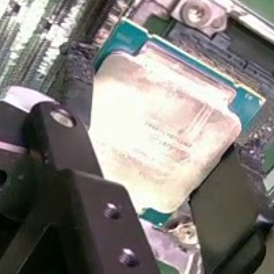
which nearer the spot at pixel (114, 81) vs the socket located at (271, 120): The spot at pixel (114, 81)
range to the chip located at (155, 114): 5.6 inches
viewer distance to the spot at pixel (136, 12): 6.3 inches
depth reading for the spot at pixel (250, 113): 5.8 inches
the spot at pixel (116, 167) camera depth: 5.9 inches
the spot at pixel (139, 49) z-depth: 5.4 inches
the spot at pixel (121, 152) distance from lens: 5.8 inches
depth reading for the spot at pixel (167, 175): 6.0 inches
